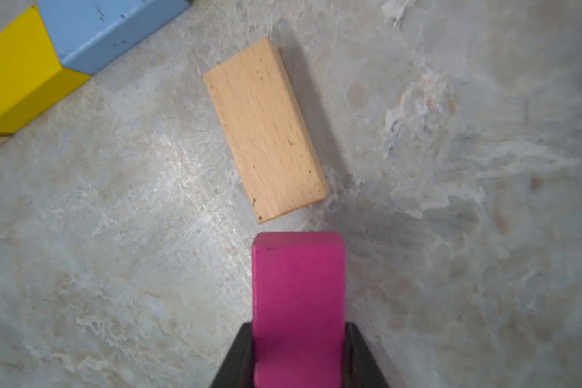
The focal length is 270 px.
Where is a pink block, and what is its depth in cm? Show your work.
Position in the image: (297, 259)
Opposite edges: (252, 329), (344, 329)
Span in pixels = 344 - 252 = 92 px
Real span ≈ 2.9 cm
Depth = focal length × real span / span in pixels = 270 × 2.9 / 92 = 8.5 cm
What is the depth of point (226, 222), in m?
0.129
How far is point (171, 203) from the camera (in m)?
0.134
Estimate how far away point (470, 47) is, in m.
0.102
